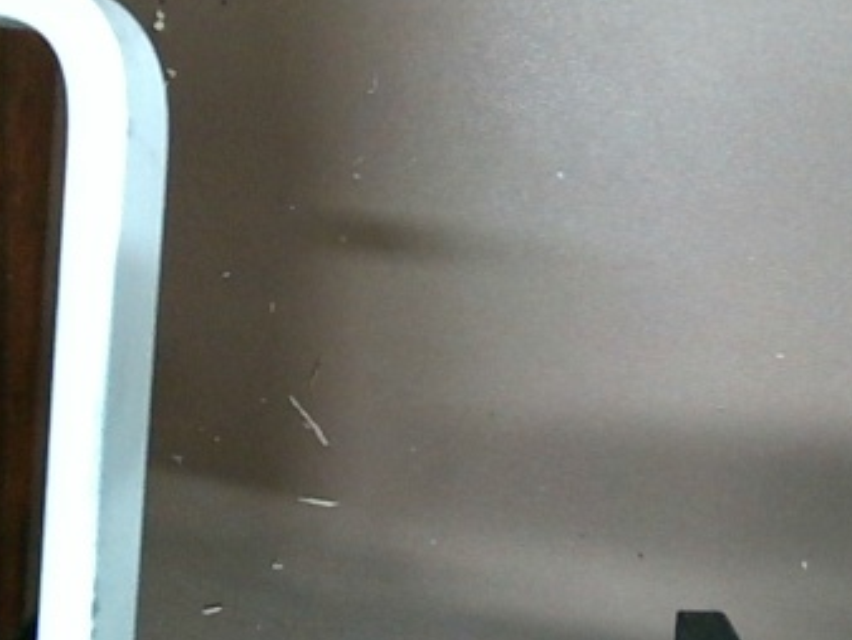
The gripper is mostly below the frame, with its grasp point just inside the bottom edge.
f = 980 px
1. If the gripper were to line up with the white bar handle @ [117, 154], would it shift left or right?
Easy: left.
